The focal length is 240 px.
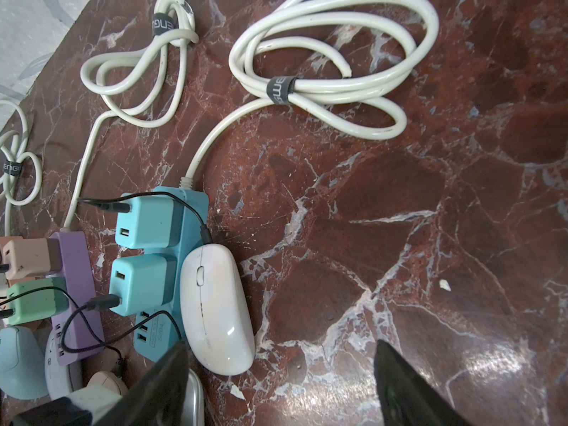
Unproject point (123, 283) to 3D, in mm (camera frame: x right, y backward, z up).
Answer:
(-128, -188, -52)

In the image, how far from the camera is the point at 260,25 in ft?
0.67

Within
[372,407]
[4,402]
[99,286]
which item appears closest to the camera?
[372,407]

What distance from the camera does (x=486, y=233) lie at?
15.7 cm

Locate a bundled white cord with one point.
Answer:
(315, 85)

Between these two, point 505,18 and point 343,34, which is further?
point 343,34

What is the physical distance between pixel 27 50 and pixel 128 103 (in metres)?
0.32

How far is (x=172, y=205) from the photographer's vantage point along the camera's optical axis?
0.693ft

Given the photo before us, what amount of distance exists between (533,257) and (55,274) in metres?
0.48

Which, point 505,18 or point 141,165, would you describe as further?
point 141,165

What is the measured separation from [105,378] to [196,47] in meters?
0.38

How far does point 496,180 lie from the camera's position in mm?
157

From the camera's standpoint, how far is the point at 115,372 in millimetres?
291

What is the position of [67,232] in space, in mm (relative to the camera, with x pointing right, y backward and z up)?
(-303, -327, -25)

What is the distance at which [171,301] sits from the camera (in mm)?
226

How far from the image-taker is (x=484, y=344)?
154 millimetres

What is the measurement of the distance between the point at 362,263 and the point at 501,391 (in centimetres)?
10.5

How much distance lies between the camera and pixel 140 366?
28.0 cm
